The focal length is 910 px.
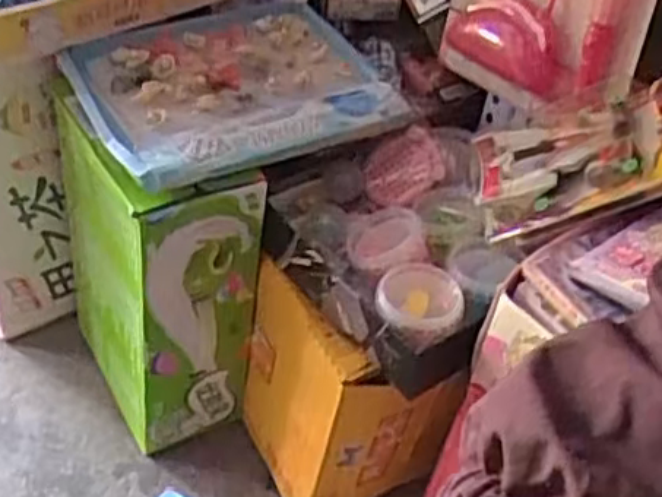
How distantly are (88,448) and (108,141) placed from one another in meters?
0.37

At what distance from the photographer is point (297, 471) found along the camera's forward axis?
0.88 metres

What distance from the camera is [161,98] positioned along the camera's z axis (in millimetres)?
758

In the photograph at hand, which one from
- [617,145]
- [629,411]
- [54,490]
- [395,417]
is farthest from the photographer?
[54,490]

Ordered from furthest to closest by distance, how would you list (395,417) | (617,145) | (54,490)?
(54,490) → (395,417) → (617,145)

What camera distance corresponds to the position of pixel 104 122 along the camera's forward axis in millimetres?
740

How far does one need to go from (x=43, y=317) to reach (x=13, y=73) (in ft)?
1.09

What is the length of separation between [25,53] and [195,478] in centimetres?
46.1

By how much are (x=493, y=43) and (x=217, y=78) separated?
245mm

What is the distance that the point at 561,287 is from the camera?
2.175ft

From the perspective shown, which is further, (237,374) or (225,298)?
(237,374)

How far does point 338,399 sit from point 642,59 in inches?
14.36

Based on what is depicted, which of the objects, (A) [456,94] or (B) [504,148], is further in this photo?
(A) [456,94]

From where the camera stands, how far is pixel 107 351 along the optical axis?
0.95 metres

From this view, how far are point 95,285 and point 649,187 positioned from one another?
0.54 meters

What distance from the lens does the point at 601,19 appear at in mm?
721

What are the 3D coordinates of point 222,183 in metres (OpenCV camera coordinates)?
(-0.088, -0.053, 0.732)

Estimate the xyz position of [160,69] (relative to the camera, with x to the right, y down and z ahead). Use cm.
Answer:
(-15.0, -15.7, 79.1)

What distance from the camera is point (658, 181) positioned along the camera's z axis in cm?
67.7

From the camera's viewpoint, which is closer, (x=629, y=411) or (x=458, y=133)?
(x=629, y=411)

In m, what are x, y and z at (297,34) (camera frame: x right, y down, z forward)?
(-0.032, -0.204, 0.862)

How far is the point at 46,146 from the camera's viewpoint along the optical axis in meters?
0.85

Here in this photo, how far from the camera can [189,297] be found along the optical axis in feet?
2.60
